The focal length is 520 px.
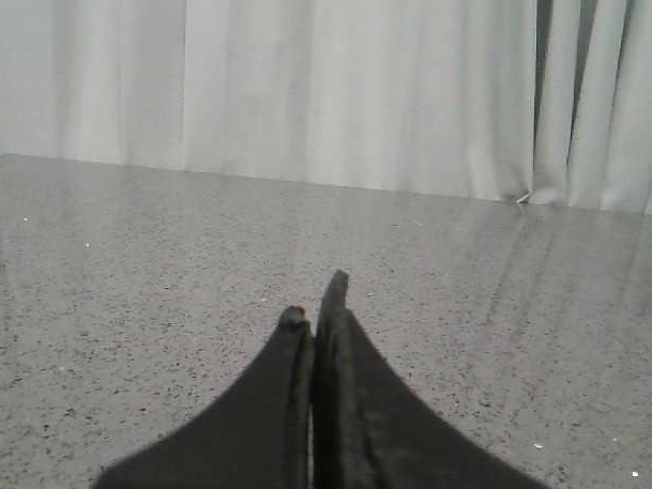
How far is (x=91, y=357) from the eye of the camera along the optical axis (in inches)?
11.99

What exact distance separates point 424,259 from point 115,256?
28.6cm

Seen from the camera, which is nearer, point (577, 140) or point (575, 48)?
point (575, 48)

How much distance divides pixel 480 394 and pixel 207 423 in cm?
26.5

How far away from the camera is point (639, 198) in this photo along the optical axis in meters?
0.798

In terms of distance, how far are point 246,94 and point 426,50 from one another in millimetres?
260

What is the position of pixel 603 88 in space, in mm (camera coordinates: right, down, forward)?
(393, -222, 746)

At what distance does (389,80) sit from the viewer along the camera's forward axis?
2.430 ft

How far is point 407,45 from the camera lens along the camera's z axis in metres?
0.723

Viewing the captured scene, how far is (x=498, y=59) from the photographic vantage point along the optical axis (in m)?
0.721

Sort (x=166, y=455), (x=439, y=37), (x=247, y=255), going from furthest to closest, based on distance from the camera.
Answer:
(x=439, y=37), (x=247, y=255), (x=166, y=455)

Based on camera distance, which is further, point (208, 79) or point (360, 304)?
point (208, 79)

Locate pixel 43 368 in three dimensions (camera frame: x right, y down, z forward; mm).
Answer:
(-155, 68, 291)

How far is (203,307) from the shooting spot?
0.376 meters

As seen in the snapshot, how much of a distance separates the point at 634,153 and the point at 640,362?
0.521m

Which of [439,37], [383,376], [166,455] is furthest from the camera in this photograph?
[439,37]

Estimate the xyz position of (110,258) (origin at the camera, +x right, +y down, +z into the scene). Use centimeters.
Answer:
(-18.3, 1.2, 44.9)

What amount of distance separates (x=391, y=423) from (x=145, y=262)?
40.6 cm

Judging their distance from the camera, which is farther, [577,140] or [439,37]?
[577,140]

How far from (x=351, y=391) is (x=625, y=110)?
82.7 centimetres

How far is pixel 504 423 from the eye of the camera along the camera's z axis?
11.19 inches

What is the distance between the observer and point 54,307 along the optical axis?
357 mm

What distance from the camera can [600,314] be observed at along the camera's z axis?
1.414 feet
